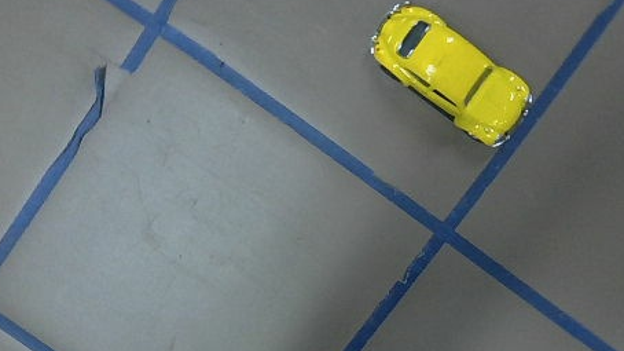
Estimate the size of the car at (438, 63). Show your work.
True size ≈ 11.1 cm
Edges: (382, 22), (518, 123)
Size in pixels = sqrt((518 - 382)^2 + (123 - 22)^2) = 169 px
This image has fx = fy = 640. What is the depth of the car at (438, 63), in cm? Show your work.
Depth = focal length * true size / size in pixels = 640 * 11.1 / 169 = 42.0 cm
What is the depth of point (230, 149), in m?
0.44
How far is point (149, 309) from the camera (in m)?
0.46
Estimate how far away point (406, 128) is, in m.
0.44
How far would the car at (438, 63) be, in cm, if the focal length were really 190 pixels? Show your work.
Depth = focal length * true size / size in pixels = 190 * 11.1 / 169 = 12.5 cm
